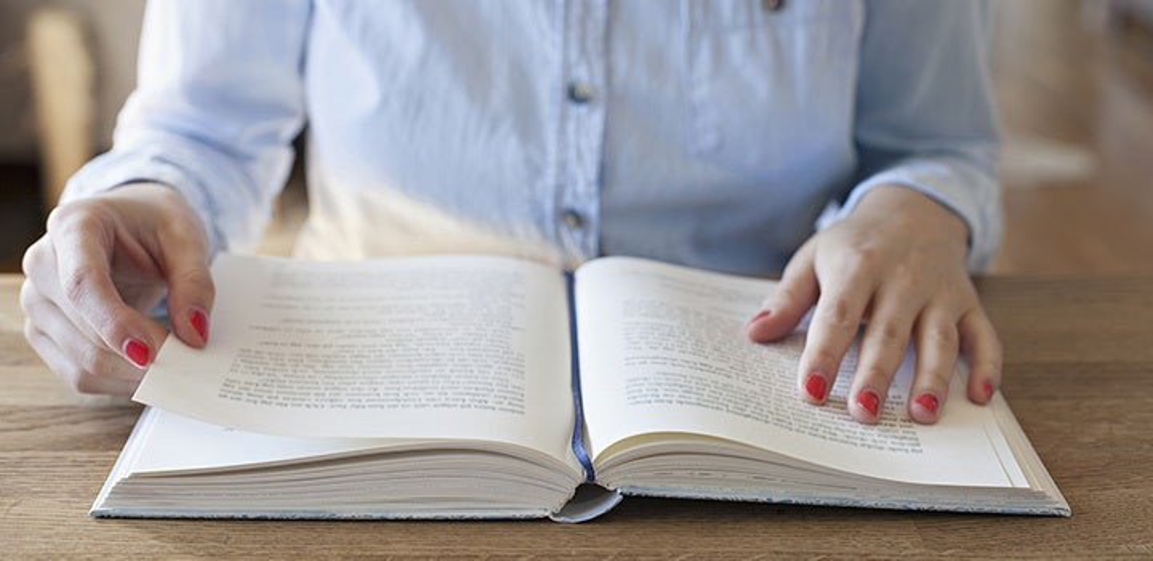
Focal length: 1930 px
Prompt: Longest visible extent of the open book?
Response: 32.0 centimeters

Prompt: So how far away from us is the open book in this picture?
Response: 71.1 centimeters

